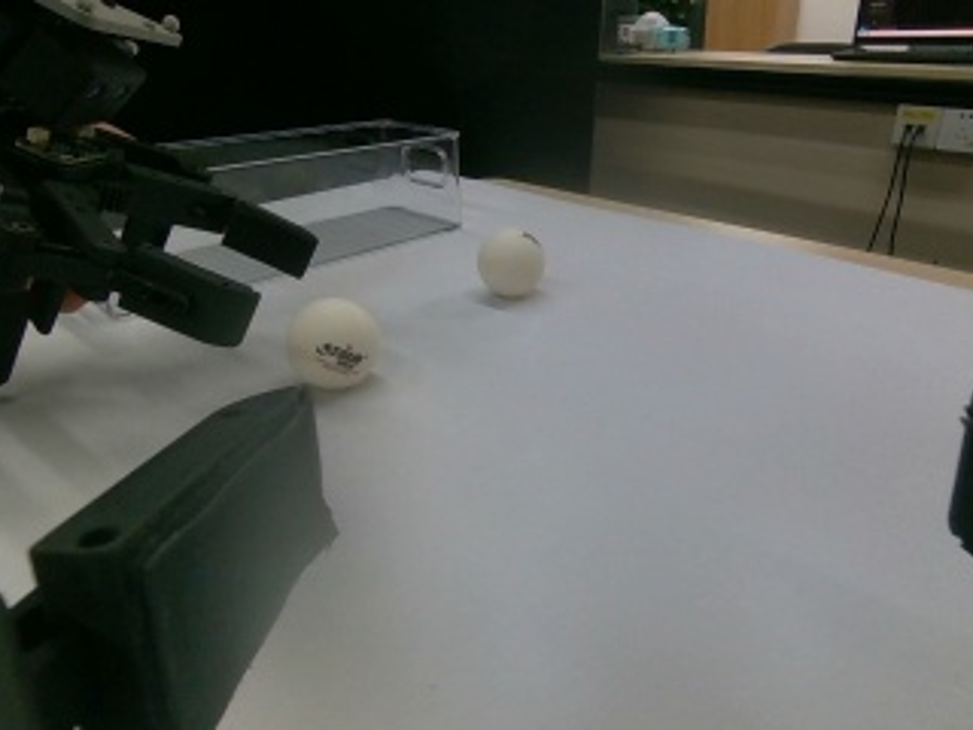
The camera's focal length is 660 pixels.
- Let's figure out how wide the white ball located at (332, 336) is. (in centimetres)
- Looks like 3.7 centimetres.
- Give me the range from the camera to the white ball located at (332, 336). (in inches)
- Its depth is about 10.9 inches.
